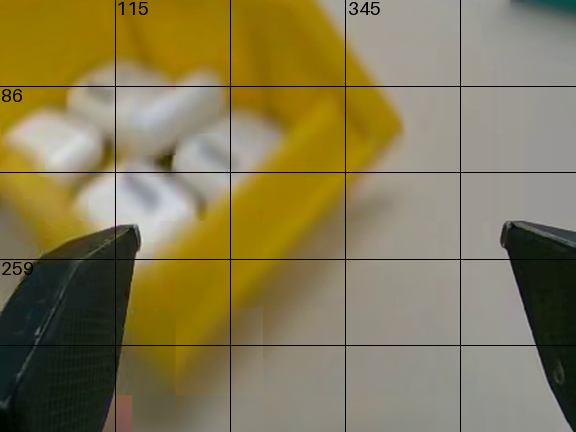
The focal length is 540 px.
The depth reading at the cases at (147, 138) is 23.2 cm.
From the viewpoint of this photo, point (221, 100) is 24.5 cm away.
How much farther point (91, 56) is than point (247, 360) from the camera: 9.4 cm.
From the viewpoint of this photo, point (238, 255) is 16.8 cm away.
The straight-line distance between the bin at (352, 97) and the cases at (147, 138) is 9.3 cm.
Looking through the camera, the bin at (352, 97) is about 19.3 cm away.
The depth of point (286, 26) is 19.3 cm.
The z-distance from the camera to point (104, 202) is 21.2 cm.
